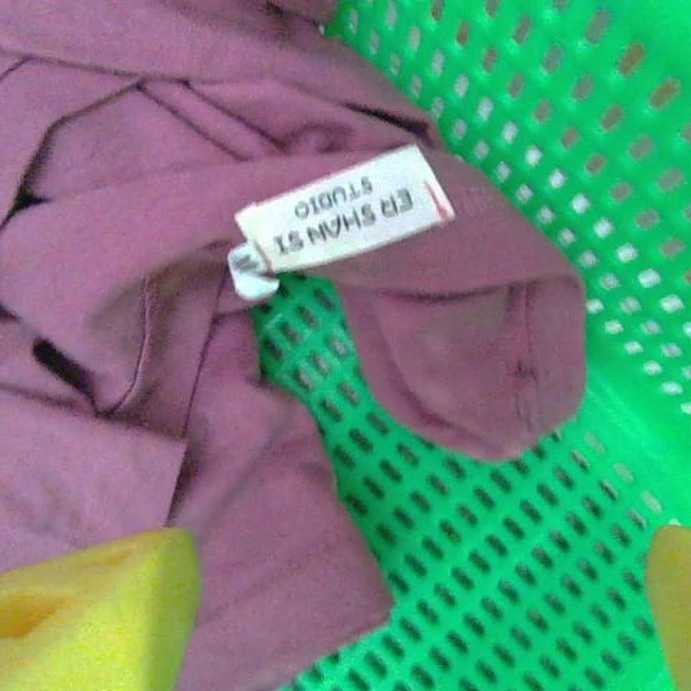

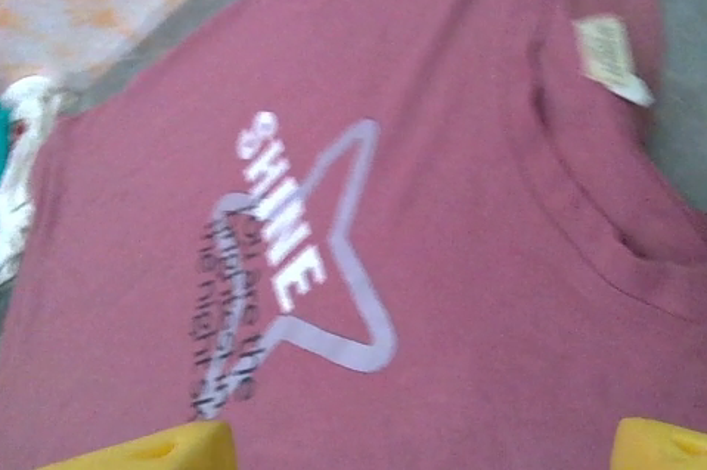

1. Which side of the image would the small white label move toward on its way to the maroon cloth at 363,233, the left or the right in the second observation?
left
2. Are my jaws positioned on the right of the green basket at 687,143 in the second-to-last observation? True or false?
False
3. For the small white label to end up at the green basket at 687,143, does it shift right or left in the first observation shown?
right
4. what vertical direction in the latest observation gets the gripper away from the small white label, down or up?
down
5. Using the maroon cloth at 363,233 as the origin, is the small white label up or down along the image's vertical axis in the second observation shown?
up
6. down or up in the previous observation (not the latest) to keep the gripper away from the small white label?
down
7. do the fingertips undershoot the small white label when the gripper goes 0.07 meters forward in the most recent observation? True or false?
True
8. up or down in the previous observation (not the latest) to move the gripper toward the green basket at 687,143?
up
